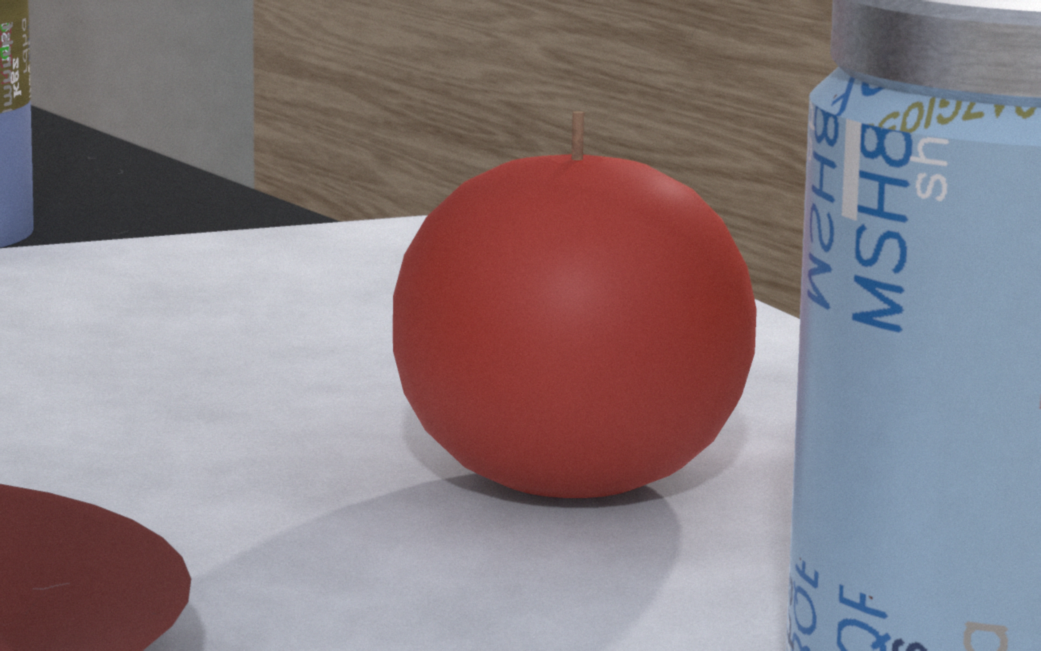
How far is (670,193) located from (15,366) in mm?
200

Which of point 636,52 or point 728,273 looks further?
point 636,52

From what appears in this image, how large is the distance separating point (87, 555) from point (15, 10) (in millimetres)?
344

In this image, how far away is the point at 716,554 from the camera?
59.6 centimetres

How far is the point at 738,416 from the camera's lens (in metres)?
0.698

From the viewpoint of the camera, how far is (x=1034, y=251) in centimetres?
44.8

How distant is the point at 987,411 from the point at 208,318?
1.187 feet

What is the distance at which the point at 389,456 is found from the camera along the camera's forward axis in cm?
66.0

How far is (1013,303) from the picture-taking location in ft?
1.480

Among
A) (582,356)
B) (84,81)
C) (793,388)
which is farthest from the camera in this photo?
(84,81)

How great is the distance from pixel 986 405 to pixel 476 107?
3.409 feet

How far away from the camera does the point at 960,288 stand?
454 millimetres

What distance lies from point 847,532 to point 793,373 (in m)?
0.261

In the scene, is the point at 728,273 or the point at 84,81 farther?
the point at 84,81

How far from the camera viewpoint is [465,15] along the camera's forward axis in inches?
58.35

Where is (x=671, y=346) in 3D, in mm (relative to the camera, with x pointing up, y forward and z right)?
(-4, 598, 31)

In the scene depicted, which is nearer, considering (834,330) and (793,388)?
(834,330)

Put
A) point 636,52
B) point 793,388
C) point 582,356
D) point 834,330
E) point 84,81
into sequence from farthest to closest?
point 84,81 > point 636,52 > point 793,388 > point 582,356 > point 834,330

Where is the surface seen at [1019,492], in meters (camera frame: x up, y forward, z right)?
(-0.026, 0.458, 0.079)

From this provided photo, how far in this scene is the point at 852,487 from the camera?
475mm

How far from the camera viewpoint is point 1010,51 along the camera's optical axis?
446 millimetres

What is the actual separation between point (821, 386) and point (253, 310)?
33.5 cm

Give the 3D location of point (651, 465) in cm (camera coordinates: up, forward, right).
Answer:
(-2.9, 61.2, 2.8)
